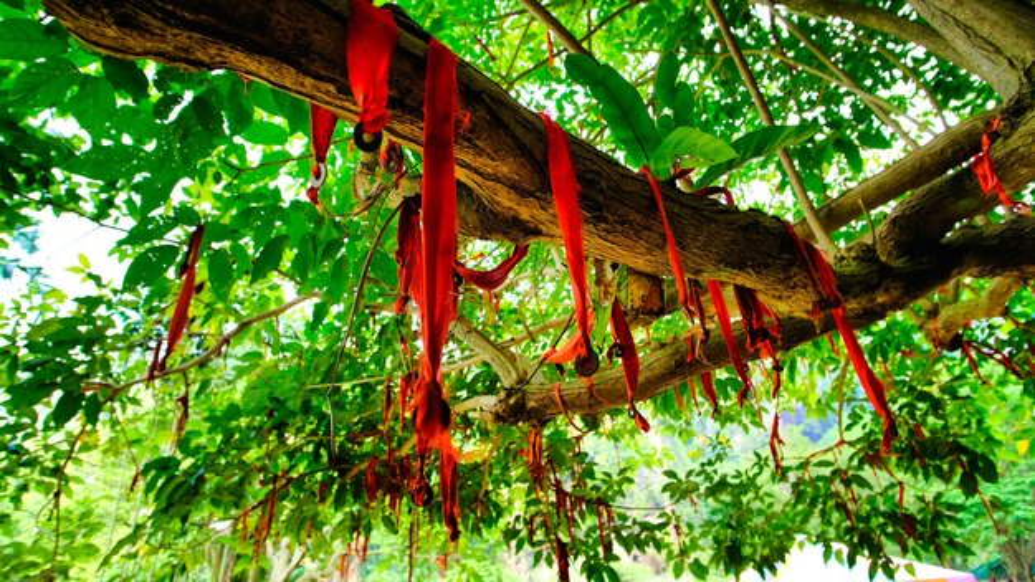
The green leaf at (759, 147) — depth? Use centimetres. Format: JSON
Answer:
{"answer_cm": 157.7}
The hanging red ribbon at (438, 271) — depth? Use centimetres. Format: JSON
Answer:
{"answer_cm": 87.5}
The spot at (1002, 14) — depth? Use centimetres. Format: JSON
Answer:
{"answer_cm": 200.1}
